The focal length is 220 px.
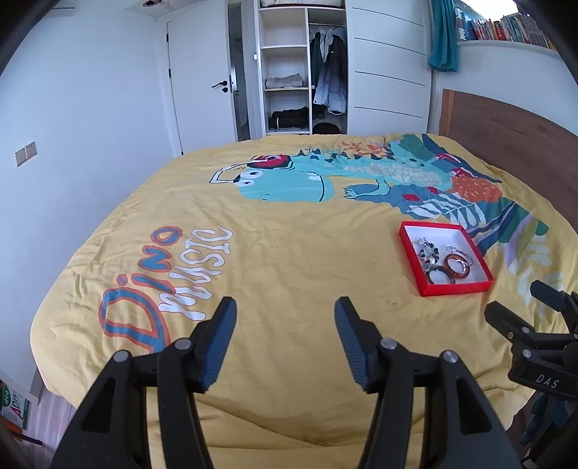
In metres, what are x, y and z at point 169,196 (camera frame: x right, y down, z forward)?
(-0.438, -0.178, 0.738)

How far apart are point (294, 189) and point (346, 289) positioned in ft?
1.37

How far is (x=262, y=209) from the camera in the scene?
62.2 cm

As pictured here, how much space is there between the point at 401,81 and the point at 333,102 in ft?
2.01

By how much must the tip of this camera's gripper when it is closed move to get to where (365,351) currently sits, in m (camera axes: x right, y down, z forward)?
(0.030, 0.006, -0.058)

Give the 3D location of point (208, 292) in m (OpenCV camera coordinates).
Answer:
(-0.146, 0.092, 0.393)

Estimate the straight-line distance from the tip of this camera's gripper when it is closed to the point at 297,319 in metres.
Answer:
0.24

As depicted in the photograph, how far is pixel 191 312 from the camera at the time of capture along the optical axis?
35.2cm

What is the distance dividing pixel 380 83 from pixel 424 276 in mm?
1619

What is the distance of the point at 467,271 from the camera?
388mm

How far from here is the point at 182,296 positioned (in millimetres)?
380

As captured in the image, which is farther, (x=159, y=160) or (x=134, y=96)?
(x=159, y=160)

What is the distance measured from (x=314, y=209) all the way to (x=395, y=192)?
31.3 cm

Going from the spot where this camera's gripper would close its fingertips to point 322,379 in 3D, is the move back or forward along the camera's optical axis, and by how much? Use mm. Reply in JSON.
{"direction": "forward", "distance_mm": 135}

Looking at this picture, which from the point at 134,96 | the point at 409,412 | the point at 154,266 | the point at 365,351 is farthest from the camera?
the point at 134,96

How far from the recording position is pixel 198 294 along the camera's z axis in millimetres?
387

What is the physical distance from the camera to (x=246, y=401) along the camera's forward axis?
24.1 centimetres

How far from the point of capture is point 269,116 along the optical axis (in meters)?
1.69

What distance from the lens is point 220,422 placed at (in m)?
0.20

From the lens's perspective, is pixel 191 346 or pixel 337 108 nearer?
pixel 191 346

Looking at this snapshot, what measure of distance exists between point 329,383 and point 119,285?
0.48 meters

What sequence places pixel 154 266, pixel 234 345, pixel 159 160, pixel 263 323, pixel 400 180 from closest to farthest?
pixel 234 345
pixel 263 323
pixel 154 266
pixel 400 180
pixel 159 160

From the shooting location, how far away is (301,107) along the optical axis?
171.0cm

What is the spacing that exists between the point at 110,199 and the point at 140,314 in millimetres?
1502

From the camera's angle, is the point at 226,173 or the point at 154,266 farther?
the point at 226,173

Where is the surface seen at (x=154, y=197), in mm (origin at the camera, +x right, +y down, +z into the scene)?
(-515, -179, 751)

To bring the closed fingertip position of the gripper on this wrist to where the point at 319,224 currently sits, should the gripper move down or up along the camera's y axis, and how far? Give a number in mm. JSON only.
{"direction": "up", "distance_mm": 83}
